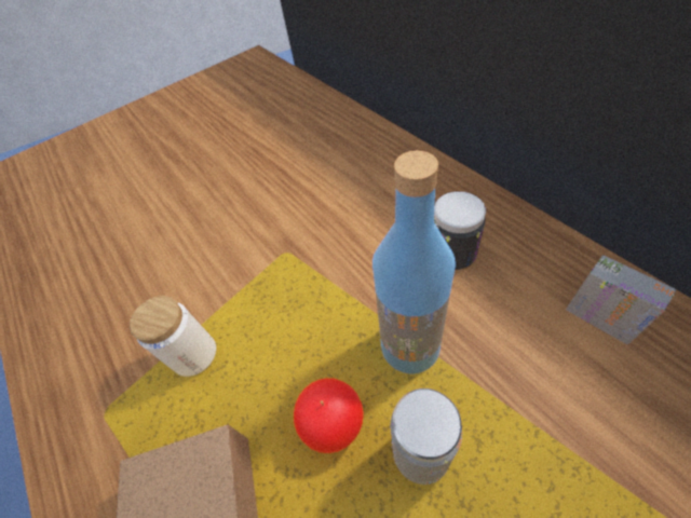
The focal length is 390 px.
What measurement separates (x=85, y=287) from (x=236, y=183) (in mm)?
312

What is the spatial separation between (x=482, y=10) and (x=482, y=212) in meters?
0.362

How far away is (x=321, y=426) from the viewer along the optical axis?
0.396 metres

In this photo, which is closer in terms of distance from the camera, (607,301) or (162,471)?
(162,471)

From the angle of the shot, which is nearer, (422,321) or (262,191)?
(422,321)

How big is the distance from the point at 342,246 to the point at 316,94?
472 mm

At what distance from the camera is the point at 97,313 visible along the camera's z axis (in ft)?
1.974

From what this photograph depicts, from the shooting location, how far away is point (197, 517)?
360 mm

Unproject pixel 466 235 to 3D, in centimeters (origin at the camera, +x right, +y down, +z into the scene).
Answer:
(15.9, -3.0, 50.5)

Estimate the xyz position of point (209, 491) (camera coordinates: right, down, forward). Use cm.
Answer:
(-13.1, 22.4, 37.2)

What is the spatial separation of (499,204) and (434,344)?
315 millimetres

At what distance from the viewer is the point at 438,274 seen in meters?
0.332

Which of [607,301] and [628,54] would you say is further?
[628,54]

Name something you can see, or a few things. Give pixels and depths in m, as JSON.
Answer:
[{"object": "box", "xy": [620, 300], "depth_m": 0.439}, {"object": "jar", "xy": [173, 336], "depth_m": 0.447}]

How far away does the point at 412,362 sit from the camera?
0.455m

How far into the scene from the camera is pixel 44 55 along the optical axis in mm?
2091

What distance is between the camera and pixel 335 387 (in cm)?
41.9

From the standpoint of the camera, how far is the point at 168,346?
0.448m
